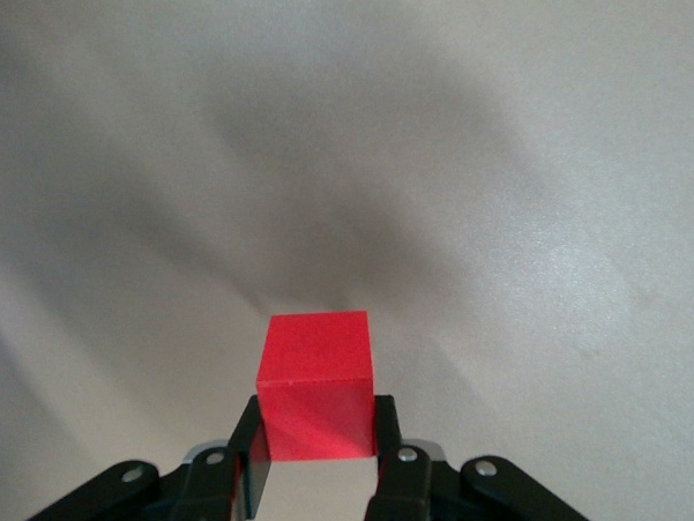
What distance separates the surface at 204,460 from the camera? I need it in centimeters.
11.6cm
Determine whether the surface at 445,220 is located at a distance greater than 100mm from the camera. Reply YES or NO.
YES
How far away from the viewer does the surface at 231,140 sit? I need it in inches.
8.4in
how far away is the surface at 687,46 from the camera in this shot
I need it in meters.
0.164m
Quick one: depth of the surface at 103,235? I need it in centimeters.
24.3cm
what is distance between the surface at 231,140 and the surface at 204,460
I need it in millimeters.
148mm
